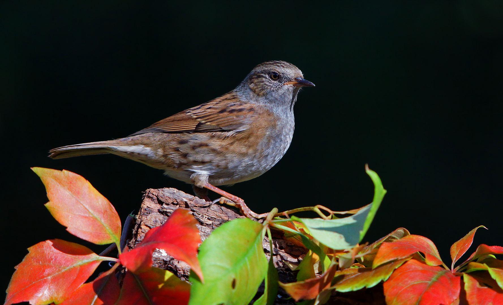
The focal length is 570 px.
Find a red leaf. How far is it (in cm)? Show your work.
Location: (80, 206)
Endpoints: (34, 167), (118, 241)
Apparent size = sqrt((118 - 34)^2 + (241 - 167)^2) = 112 px
Physical size ≈ 6.0 cm
Distance = focal length * physical size / apparent size = 570 * 6.0 / 112 = 30.5 cm
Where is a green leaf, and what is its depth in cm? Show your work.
Location: (346, 224)
Endpoints: (319, 241), (385, 192)
Apparent size = sqrt((385 - 319)^2 + (241 - 192)^2) = 82 px
Physical size ≈ 4.1 cm
Distance = focal length * physical size / apparent size = 570 * 4.1 / 82 = 28.5 cm
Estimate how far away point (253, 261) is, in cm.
27.9
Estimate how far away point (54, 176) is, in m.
0.299
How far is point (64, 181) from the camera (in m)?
0.299
